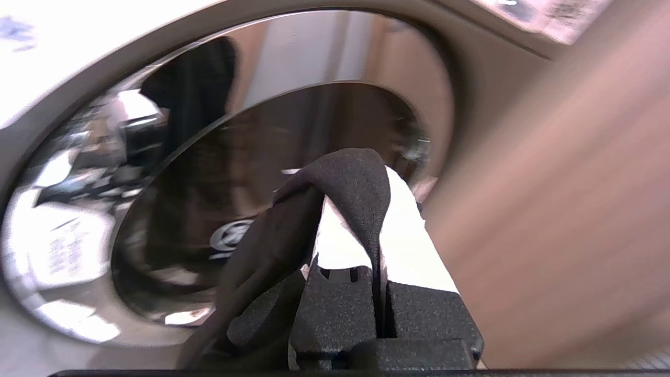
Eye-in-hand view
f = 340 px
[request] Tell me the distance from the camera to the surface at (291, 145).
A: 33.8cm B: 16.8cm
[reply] A: 33.8cm
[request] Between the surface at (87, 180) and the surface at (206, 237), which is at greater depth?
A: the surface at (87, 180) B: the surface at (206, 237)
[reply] B: the surface at (206, 237)
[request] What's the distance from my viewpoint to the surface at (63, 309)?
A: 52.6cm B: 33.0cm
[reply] B: 33.0cm
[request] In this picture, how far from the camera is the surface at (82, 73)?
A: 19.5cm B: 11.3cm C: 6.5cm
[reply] A: 19.5cm
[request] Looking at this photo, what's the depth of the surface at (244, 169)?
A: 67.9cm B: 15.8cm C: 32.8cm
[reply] C: 32.8cm
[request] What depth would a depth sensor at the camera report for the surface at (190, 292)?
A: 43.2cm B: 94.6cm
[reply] A: 43.2cm
